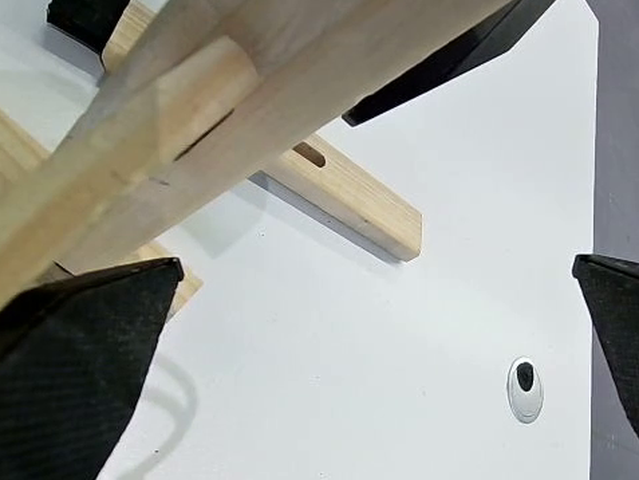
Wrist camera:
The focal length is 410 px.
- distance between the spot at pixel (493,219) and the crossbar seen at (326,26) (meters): 0.371
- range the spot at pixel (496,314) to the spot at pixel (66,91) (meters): 0.357
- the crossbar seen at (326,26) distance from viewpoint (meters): 0.072
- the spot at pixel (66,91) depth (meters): 0.213
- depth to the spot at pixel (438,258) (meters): 0.340
